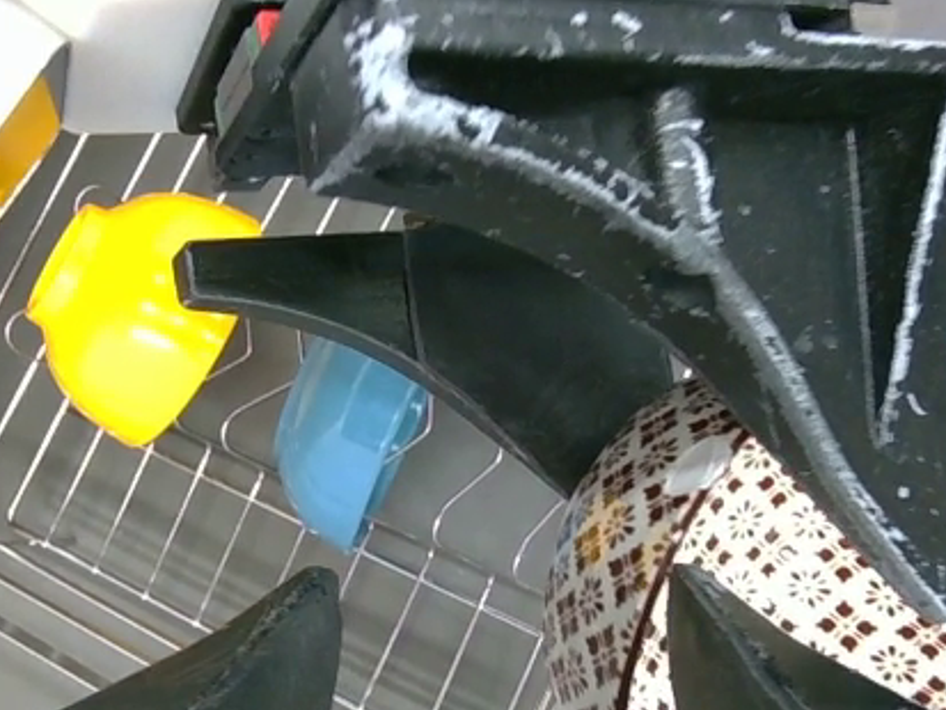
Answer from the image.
Does the pinkish patterned bowl at (x=688, y=488) appear on the left or right relative to the tool tip? -> right
Are my fingertips within 0.46 meters of the blue bowl at (x=351, y=413)? -> yes
